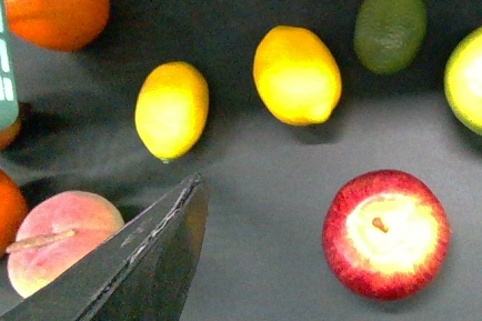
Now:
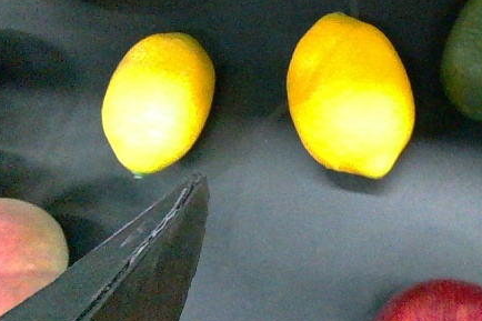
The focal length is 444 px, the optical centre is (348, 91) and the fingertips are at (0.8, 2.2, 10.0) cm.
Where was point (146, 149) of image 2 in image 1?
[169, 140]
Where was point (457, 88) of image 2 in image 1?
[363, 55]
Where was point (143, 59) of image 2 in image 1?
[156, 81]
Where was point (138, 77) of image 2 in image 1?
[154, 91]
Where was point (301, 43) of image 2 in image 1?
[258, 49]
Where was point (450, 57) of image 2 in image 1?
[356, 36]
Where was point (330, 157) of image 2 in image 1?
[286, 113]
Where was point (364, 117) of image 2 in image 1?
[303, 82]
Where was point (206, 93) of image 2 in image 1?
[203, 97]
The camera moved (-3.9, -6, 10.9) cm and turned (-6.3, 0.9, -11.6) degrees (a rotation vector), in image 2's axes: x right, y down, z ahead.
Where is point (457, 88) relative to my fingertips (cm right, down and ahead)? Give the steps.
Same point in image 1: (363, 55)
Lens distortion: small
With the camera's turn undone = (363, 55) rotated by (6.3, -0.9, 11.6) degrees = (368, 9)
Parallax in x = 368 - 457 = -89 px
Pixels from centre = 368 - 348 = 20 px
Depth = (focal length * move right - pixels from centre * move ahead) / parallax = (444 * (-3.9) - 20 * 10.9) / (-89) = (-1731.6 - 218) / (-89) = -1949.6 / (-89) = 21.9 cm
Right of the camera = (x - centre x) * depth / focal length = (457 - 348) * 21.9 / 444 = 5.4 cm
Down from the camera = (y - centre y) * depth / focal length = (88 - 91) * 21.9 / 444 = -0.1 cm
Offset = (right, down, depth) - fingertips = (5.4, -0.1, 21.9) - (0.8, 2.2, 10.0) = (4.6, -2.3, 11.9) cm
Between the fingers? no
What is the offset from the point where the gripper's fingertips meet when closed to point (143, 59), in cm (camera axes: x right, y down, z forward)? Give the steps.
Same point in image 1: (156, 81)
Lens distortion: small
With the camera's turn undone = (156, 81) rotated by (6.3, -0.9, 11.6) degrees = (156, -8)
Parallax in y = -8 - 59 = -67 px
Pixels from centre = -8 - 91 = -99 px
Depth = (focal length * move down - pixels from centre * move ahead) / parallax = (444 * (-6) - (-99) * 10.9) / (-67) = (-2664 - (-1079.1)) / (-67) = -1584.9 / (-67) = 23.7 cm
Right of the camera = (x - centre x) * depth / focal length = (143 - 348) * 23.7 / 444 = -10.9 cm
Down from the camera = (y - centre y) * depth / focal length = (59 - 91) * 23.7 / 444 = -1.7 cm
Offset = (right, down, depth) - fingertips = (-10.9, -1.7, 23.7) - (0.8, 2.2, 10.0) = (-11.7, -3.9, 13.7) cm
Between the fingers? no
